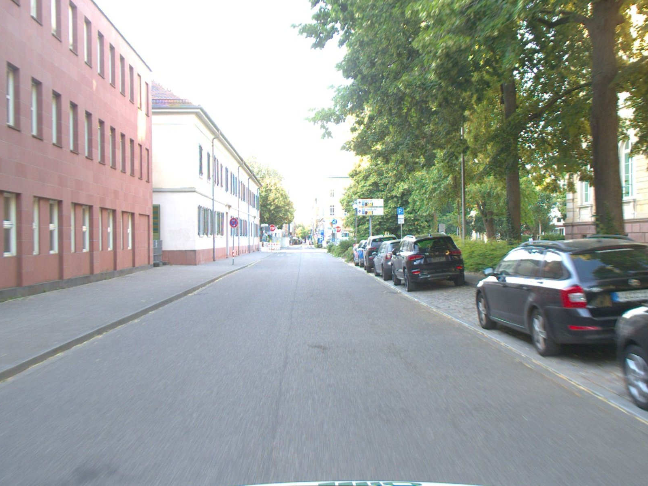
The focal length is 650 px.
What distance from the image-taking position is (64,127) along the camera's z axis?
1998 centimetres

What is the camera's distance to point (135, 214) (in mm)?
28776

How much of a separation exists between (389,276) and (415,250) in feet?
18.1

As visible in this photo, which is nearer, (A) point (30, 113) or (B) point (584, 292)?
(B) point (584, 292)

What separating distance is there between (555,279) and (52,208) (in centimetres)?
1586

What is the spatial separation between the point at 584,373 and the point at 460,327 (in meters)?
4.21

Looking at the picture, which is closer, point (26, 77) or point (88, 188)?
point (26, 77)

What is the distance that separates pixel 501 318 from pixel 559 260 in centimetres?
217

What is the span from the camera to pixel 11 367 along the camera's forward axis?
7877 millimetres

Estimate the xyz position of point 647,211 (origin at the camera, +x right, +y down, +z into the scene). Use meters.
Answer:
(16.98, -1.60, 34.01)

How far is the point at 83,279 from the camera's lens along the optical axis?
2136 centimetres

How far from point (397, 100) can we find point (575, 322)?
1048 centimetres

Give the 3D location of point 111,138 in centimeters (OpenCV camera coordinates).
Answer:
(-826, -389, 2564)

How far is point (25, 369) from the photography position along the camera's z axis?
8.16 meters

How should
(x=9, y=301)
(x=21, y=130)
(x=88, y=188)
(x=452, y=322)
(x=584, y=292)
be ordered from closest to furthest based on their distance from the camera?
(x=584, y=292), (x=452, y=322), (x=9, y=301), (x=21, y=130), (x=88, y=188)

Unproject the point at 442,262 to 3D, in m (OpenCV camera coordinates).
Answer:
(3.53, 0.55, 19.53)

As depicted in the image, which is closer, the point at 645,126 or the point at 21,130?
the point at 21,130

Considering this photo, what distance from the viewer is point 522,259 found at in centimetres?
967

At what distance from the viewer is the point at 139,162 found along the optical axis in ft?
97.7

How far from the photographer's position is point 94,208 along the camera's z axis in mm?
22756

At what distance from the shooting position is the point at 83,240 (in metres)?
21.8

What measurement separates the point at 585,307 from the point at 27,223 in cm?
1420

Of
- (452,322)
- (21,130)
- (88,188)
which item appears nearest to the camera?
(452,322)
